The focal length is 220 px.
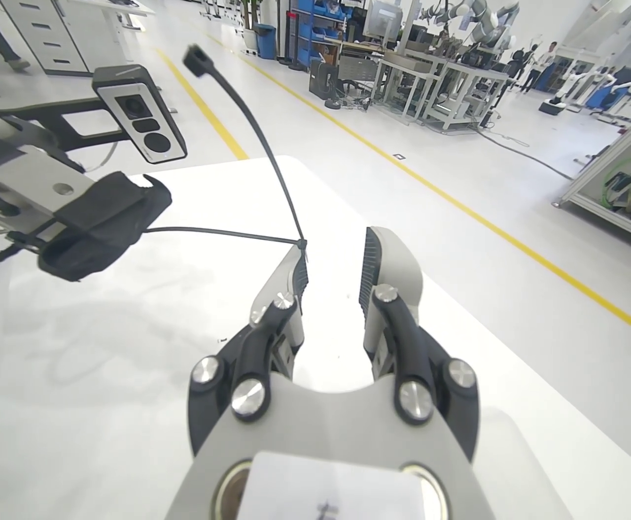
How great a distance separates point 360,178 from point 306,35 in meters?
4.13

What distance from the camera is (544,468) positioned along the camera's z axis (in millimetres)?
279

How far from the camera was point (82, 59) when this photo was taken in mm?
2325

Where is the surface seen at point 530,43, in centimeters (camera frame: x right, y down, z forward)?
(448.7, -458.4, 502.6)

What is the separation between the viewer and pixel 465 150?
10.028 feet

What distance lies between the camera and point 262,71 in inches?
156.71

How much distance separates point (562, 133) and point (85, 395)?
6.88 meters

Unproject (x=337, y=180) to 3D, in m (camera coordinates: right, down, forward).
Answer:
(0.030, -0.562, 1.975)

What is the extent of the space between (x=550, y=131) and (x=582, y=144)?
0.58 metres

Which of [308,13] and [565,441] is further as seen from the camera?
[308,13]

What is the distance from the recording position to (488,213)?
2029 mm

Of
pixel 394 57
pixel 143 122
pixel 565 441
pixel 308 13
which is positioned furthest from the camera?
pixel 308 13

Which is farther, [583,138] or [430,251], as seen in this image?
[583,138]

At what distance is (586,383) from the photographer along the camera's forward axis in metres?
1.08

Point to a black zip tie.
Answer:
(257, 132)

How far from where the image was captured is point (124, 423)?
0.24m

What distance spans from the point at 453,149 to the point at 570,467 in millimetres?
3409

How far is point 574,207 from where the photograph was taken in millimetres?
2411
